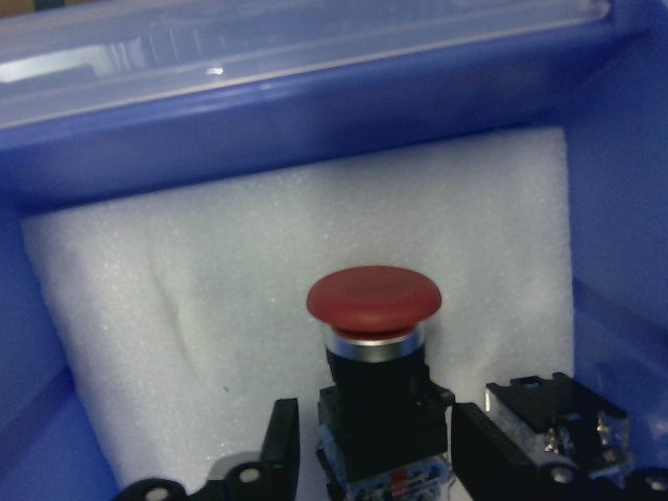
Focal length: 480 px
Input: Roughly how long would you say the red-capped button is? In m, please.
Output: 0.04
